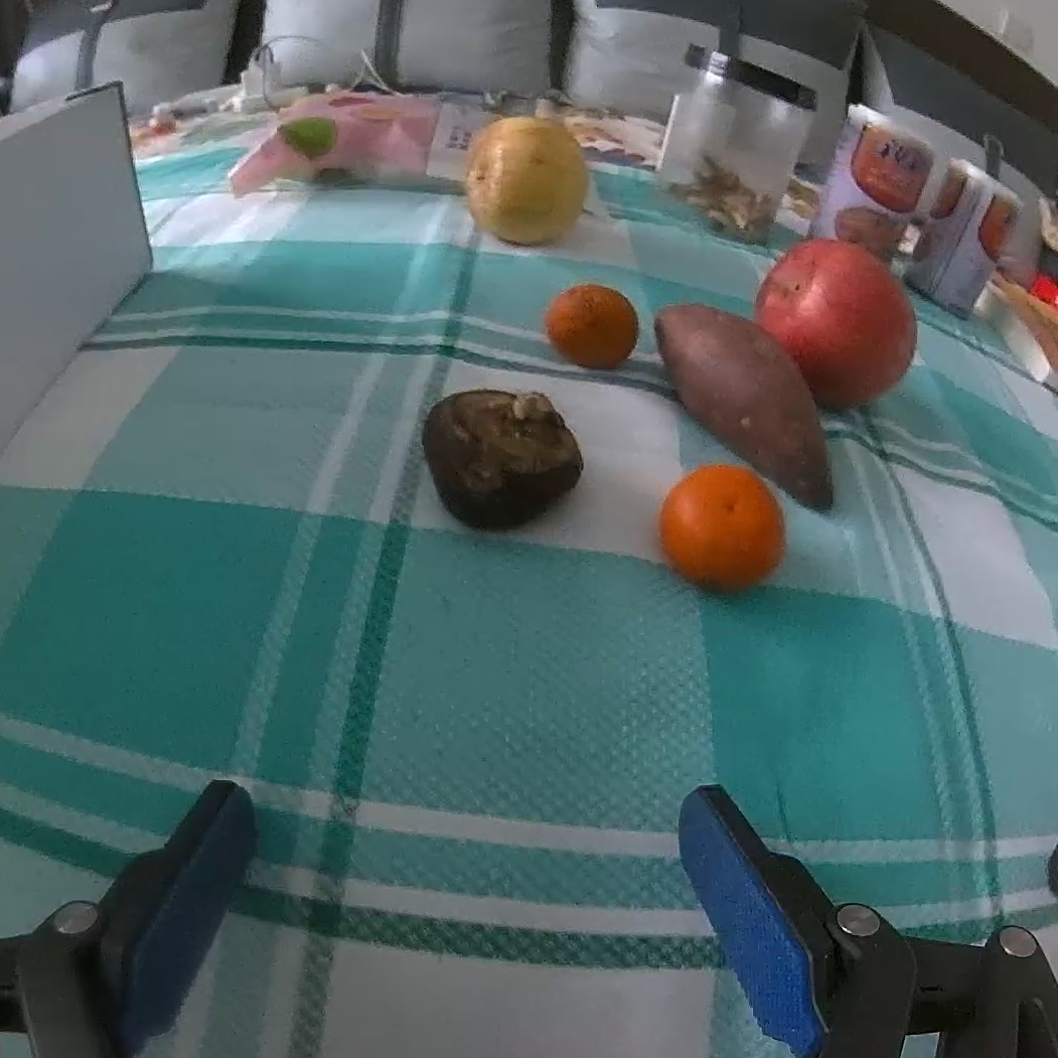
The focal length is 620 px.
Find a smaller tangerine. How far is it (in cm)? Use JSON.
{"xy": [592, 325], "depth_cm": 18.6}
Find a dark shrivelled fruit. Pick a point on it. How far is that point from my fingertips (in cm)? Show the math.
Where the fingertips would meet: pixel (460, 785), depth ≈ 13.1 cm
Dark shrivelled fruit: pixel (501, 458), depth ≈ 14.5 cm
Ahead = object depth - fingertip depth = 14.5 - 13.1 = 1.4 cm
Right of the fingertips ≈ 1.0 cm
Down from the fingertips ≈ -7.4 cm
Straight-line distance = sqrt(ahead^2 + right^2 + down^2) = sqrt(1.4^2 + 1.0^2 + (-7.4)^2) = 7.6 cm
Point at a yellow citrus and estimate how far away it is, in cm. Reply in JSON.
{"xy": [529, 179], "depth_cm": 21.9}
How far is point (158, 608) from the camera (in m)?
0.14
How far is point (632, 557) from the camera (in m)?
0.16
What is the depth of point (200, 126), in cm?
66.3
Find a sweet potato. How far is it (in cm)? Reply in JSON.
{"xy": [748, 401], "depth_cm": 16.6}
